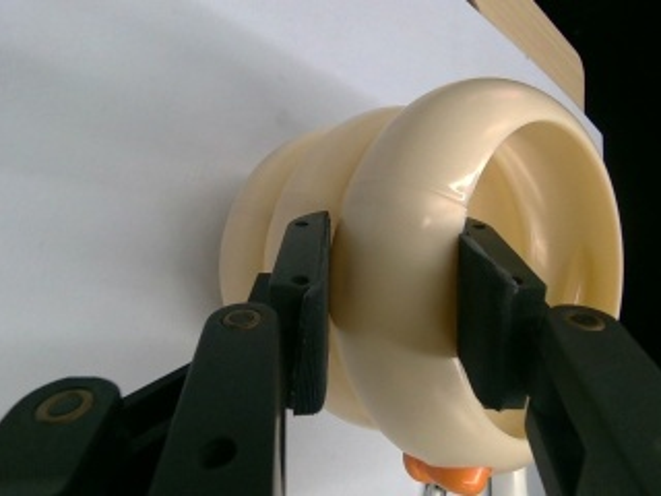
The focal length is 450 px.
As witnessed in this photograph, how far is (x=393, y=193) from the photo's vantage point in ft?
0.284

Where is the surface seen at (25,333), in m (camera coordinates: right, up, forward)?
(-0.095, -0.027, 0.144)

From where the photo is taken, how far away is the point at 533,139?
0.469ft

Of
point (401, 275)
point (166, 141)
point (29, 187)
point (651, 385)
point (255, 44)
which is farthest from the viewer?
point (255, 44)

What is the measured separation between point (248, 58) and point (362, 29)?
79mm

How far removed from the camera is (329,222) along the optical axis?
0.324 feet

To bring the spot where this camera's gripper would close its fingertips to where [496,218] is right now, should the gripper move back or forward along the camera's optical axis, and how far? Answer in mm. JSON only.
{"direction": "forward", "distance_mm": 53}

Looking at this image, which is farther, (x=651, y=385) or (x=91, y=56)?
(x=91, y=56)

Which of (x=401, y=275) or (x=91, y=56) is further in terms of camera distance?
(x=91, y=56)

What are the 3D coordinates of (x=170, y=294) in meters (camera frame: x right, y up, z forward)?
(-0.060, -0.018, 0.173)

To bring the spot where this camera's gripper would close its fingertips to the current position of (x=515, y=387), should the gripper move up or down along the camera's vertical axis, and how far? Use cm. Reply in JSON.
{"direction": "down", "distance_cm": 1.7}

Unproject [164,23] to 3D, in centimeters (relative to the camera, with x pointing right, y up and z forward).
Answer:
(-6.5, 8.7, 17.7)

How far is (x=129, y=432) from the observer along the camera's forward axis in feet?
0.213

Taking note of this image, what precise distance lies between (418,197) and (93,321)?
0.410ft

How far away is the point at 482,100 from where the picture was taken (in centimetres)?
10.2

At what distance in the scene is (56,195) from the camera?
15.1 centimetres

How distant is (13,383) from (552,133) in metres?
0.185

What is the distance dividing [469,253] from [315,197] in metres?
0.039

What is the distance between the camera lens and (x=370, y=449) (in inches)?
9.21

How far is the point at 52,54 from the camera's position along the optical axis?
0.152 m

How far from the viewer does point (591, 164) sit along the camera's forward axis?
0.150 m

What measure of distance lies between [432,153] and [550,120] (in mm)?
61

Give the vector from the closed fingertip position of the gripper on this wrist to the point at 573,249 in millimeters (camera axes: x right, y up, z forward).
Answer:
(74, 6, 50)

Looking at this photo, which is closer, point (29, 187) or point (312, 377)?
point (312, 377)

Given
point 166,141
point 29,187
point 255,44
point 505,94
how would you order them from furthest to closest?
1. point 255,44
2. point 166,141
3. point 29,187
4. point 505,94

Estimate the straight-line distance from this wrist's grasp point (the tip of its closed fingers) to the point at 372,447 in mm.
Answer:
158
